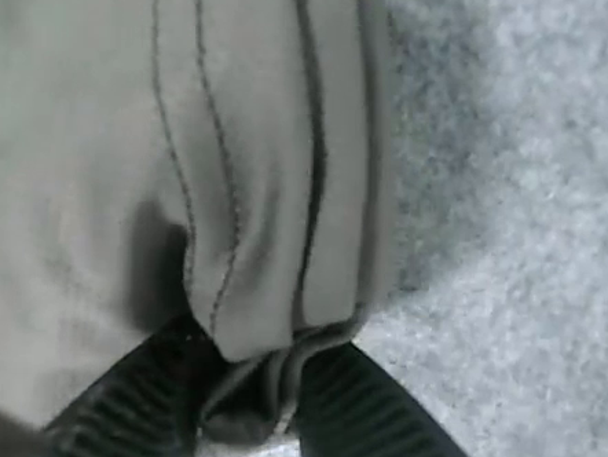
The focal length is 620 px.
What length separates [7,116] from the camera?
0.120 m

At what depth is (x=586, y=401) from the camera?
0.127 meters

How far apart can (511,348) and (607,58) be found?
56 mm

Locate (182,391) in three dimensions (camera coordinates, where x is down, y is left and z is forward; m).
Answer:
(0.028, 0.021, 0.106)

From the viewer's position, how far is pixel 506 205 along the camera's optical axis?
4.50 inches

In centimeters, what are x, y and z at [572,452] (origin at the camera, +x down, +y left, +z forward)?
(4.7, -5.6, 13.1)

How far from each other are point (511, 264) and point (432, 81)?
0.123ft

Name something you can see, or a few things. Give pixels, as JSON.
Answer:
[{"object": "dark shirt", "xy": [51, 123]}]

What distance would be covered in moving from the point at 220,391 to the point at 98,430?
3.0 cm

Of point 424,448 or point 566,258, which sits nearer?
point 424,448

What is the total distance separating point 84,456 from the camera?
88 mm

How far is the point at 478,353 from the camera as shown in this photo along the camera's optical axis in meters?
0.126

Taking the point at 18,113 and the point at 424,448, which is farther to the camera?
the point at 18,113

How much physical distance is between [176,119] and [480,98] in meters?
0.054

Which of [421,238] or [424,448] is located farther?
[421,238]

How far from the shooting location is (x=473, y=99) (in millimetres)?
109

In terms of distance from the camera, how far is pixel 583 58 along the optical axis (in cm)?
10.4

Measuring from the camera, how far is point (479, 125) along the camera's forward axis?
110 mm
